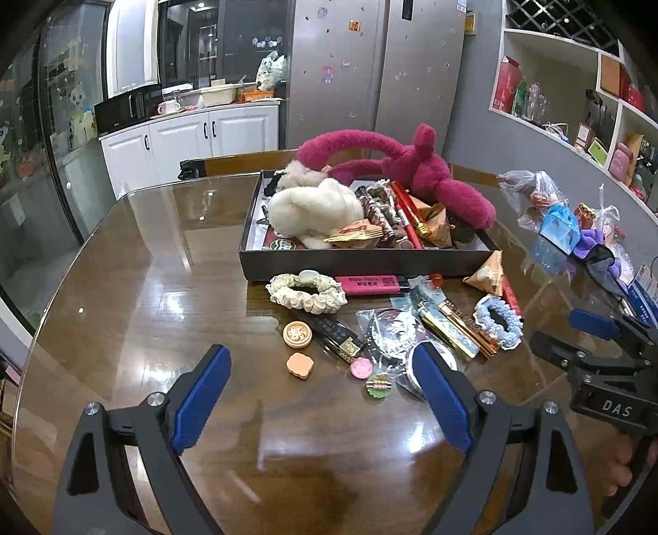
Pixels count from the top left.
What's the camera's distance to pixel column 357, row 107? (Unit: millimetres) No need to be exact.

1042 mm

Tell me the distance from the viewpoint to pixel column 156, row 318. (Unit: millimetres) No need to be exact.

215 mm

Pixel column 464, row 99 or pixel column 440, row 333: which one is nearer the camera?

pixel column 440, row 333

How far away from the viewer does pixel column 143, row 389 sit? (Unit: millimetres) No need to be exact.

162 mm

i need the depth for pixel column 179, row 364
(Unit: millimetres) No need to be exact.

185 mm

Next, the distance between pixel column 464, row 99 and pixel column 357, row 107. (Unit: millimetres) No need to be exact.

644 mm

